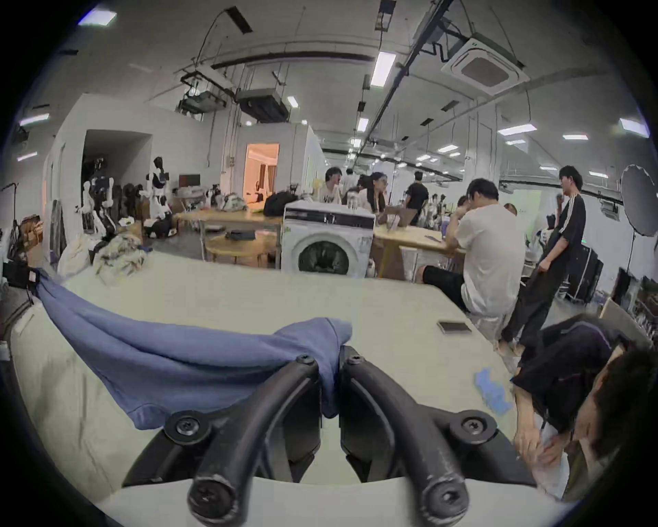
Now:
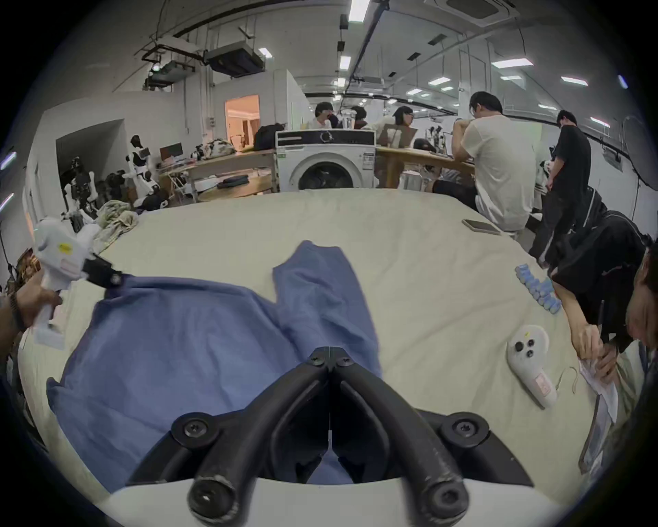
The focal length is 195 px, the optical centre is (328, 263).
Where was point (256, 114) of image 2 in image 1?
[274, 160]
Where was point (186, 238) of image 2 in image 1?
[193, 308]
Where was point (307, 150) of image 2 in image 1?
[310, 228]
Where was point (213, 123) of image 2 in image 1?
[233, 163]
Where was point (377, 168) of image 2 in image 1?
[373, 249]
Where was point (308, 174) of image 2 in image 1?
[310, 247]
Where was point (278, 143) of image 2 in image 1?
[285, 217]
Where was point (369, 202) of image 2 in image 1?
[355, 299]
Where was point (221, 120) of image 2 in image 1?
[240, 162]
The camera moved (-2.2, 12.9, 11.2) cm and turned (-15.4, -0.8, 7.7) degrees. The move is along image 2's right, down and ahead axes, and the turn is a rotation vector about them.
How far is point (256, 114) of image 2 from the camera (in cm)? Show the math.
In image 1: (274, 160)
Lens distortion: too large to triangulate
Depth ≈ 459.4 cm
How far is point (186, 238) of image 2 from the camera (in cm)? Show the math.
In image 1: (193, 308)
Lens distortion: too large to triangulate
Depth ≈ 45.6 cm
